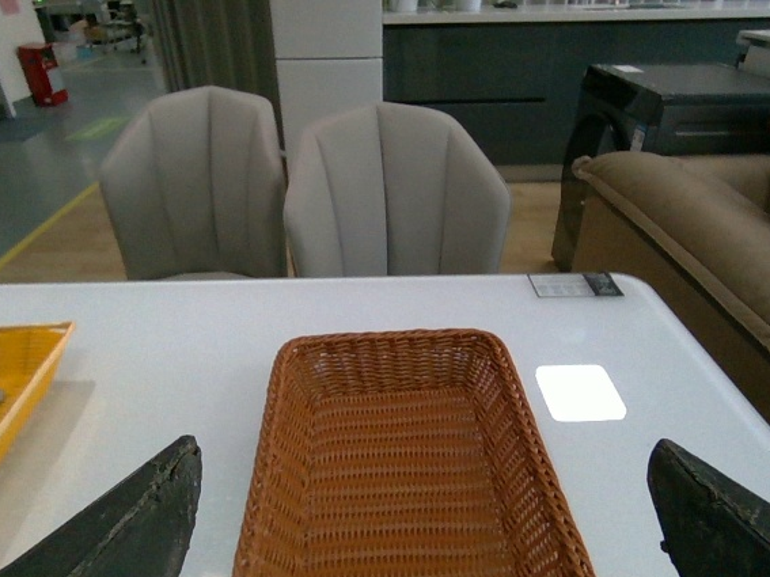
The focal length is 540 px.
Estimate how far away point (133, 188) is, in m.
1.323
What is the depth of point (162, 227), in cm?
140.9
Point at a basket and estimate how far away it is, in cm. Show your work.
Pixel: (409, 523)
Edge pixels: (250, 491), (560, 489)
Size in pixels = sqrt((560 - 250)**2 + (491 - 489)**2) = 310 px
Actual size ~ 24.0 cm
Depth = focal length * actual size / size in pixels = 540 * 24.0 / 310 = 41.8 cm
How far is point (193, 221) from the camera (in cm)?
141.8
